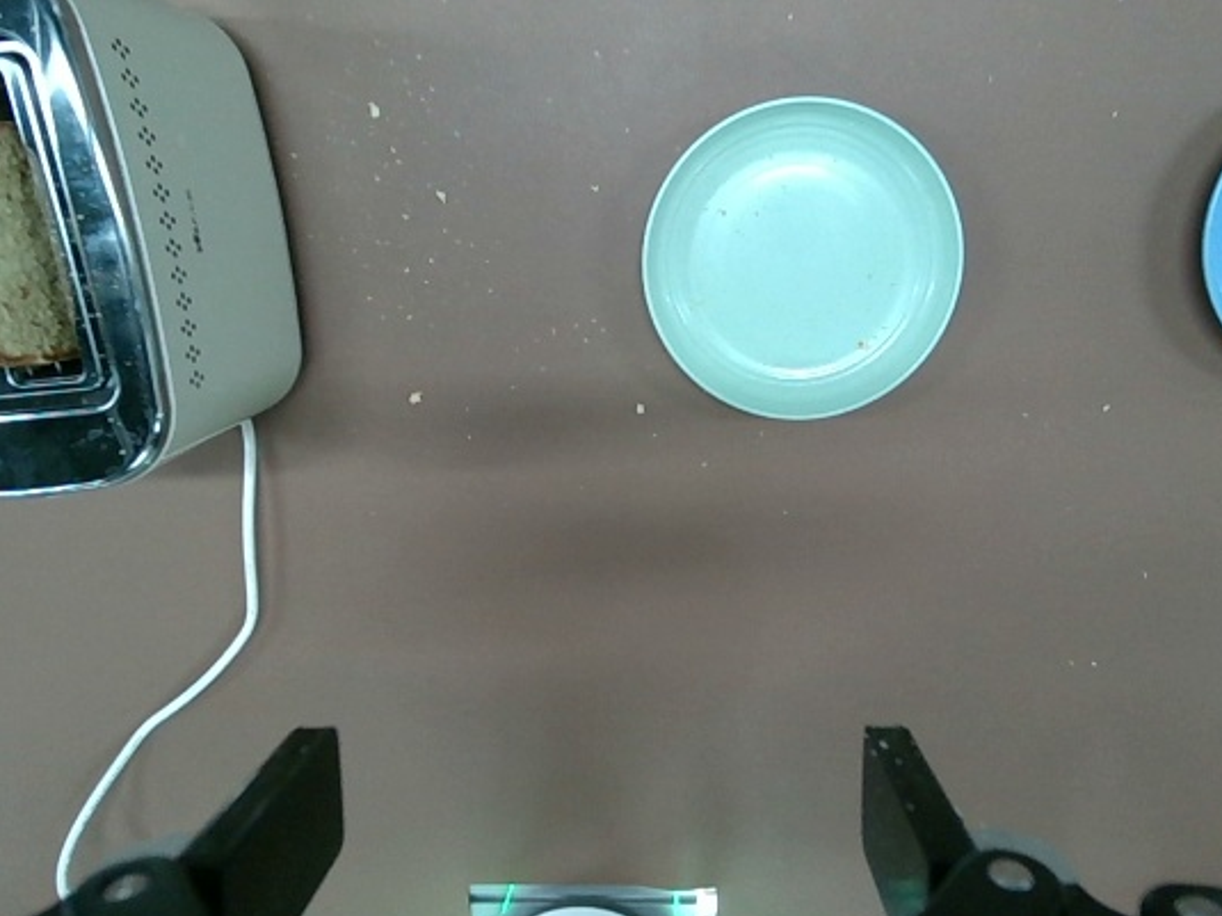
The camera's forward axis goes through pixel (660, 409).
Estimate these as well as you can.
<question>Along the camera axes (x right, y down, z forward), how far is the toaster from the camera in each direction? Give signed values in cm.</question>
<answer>[-24.7, -14.5, 40.7]</answer>
